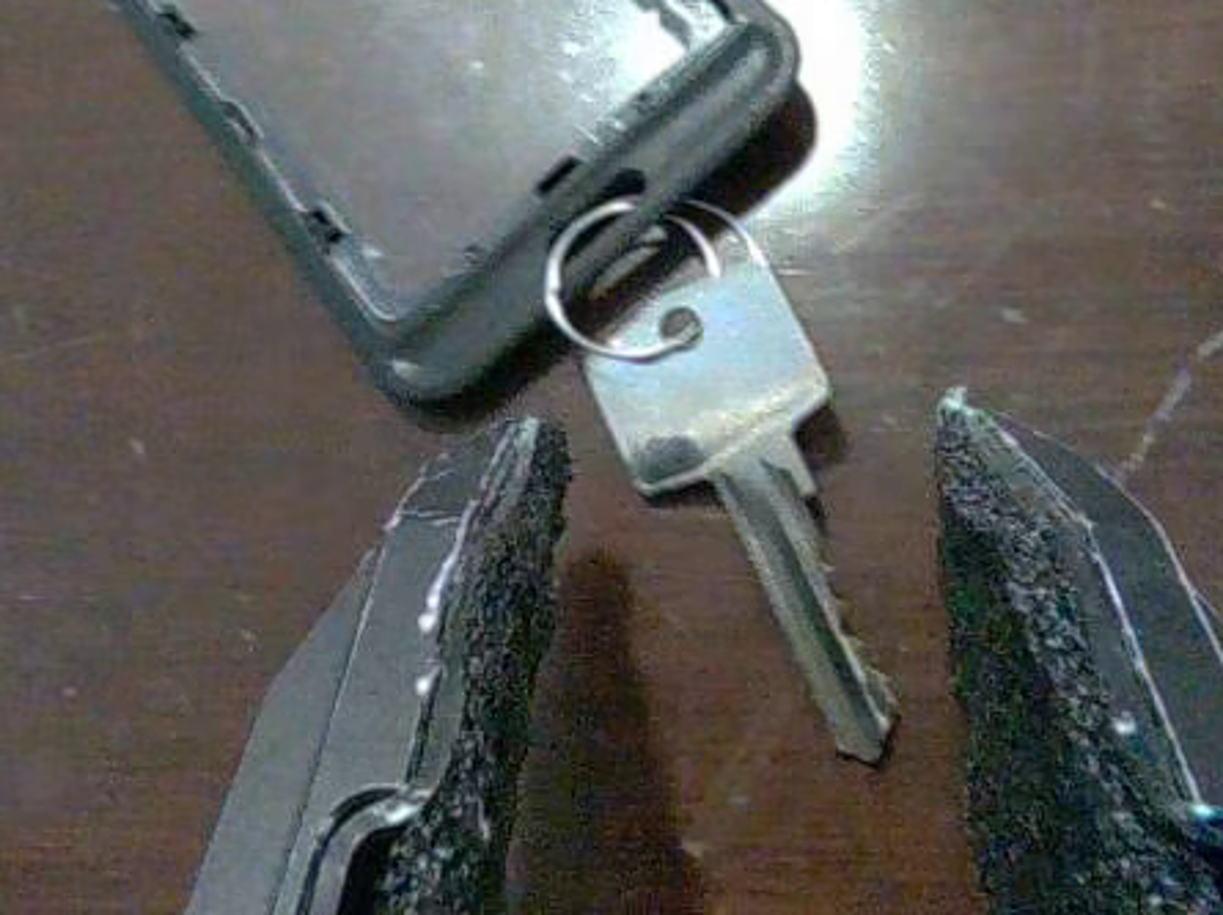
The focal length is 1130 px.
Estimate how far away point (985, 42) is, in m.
0.140
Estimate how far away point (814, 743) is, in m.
0.113
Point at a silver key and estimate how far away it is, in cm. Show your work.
Position in the image: (710, 410)
Edges: (663, 294), (886, 741)
Size in the image = √((886 - 663)² + (741 - 294)²) = 500 px
Real size ≈ 5.4 cm
Distance = focal length · real size / size in the image = 1130 · 5.4 / 500 = 12.2 cm
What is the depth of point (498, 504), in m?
0.090
